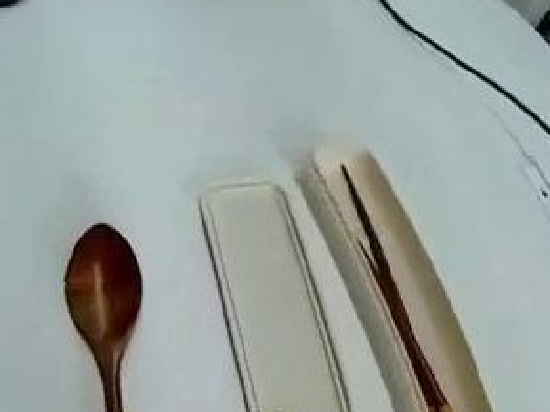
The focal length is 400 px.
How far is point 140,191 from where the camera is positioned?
0.764 feet

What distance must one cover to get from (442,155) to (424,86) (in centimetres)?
10.0

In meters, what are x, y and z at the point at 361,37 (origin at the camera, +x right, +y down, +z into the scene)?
(0.103, -0.188, 0.420)

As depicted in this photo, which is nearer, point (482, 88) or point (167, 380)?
point (167, 380)

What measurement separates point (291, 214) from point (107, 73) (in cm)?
17.6

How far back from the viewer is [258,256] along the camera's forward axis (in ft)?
0.758

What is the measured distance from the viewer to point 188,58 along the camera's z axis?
0.314 meters

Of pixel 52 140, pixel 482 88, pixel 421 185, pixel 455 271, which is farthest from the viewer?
pixel 482 88

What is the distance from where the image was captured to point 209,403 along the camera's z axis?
179mm

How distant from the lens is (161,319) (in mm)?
195

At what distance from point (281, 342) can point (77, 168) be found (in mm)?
160

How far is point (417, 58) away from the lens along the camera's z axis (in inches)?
17.12

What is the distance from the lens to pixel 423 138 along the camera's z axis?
348 millimetres

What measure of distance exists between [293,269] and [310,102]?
0.153 meters

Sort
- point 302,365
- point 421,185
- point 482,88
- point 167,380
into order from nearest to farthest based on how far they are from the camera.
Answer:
1. point 167,380
2. point 302,365
3. point 421,185
4. point 482,88

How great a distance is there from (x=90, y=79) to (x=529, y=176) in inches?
17.43

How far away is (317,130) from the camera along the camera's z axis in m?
0.307

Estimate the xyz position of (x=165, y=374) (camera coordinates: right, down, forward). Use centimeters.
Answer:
(-5.2, 8.3, 18.0)

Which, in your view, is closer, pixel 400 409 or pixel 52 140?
pixel 400 409

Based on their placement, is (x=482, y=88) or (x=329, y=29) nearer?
(x=329, y=29)

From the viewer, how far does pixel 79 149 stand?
0.236 meters

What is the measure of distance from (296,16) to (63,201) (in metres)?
0.316

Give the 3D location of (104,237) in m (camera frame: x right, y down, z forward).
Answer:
(-0.086, 0.015, 0.192)
